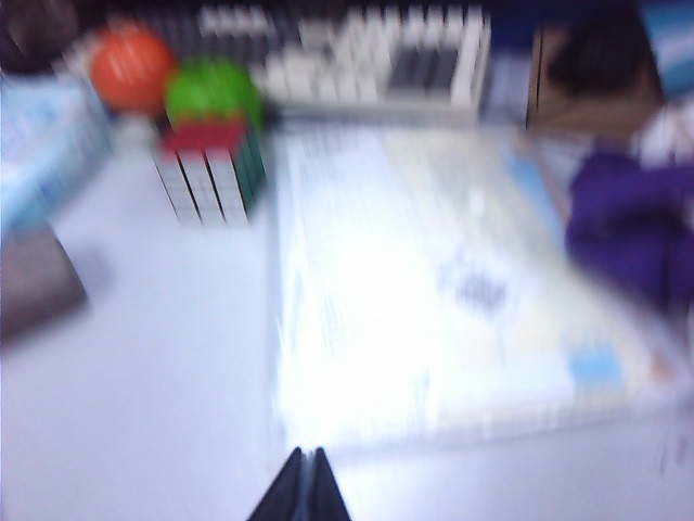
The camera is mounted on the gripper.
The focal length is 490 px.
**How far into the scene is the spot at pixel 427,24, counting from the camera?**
around 49.3 centimetres

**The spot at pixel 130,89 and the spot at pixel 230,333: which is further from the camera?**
the spot at pixel 130,89

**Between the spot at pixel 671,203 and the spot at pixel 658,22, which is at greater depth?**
the spot at pixel 658,22

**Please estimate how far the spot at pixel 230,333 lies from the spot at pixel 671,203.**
around 26.1 centimetres

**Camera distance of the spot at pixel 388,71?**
around 45.7 centimetres

